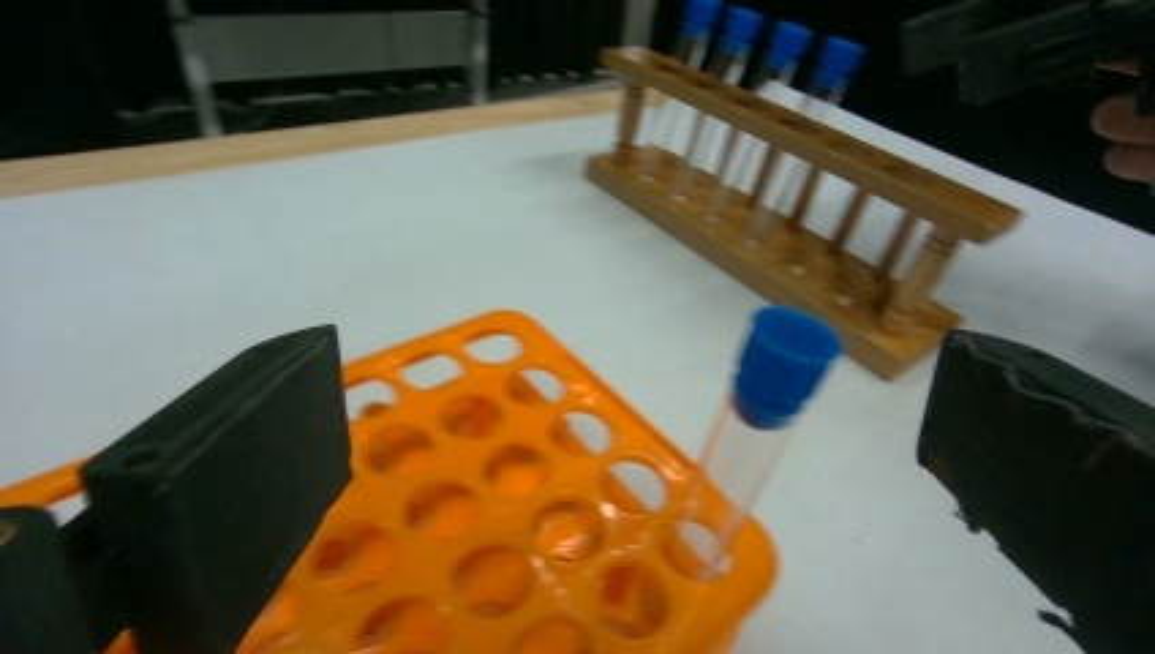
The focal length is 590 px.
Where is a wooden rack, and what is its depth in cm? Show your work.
Pixel: (799, 268)
Edge pixels: (744, 282), (816, 120)
Apparent size = sqrt((816 - 744)^2 + (282 - 120)^2) = 177 px
True size ≈ 9.0 cm
Distance from the camera = focal length * true size / apparent size = 590 * 9.0 / 177 = 30.0 cm
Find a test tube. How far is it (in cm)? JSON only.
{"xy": [791, 347], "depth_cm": 10.1}
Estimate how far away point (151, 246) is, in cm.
29.4
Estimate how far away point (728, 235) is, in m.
0.346
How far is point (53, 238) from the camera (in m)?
0.289
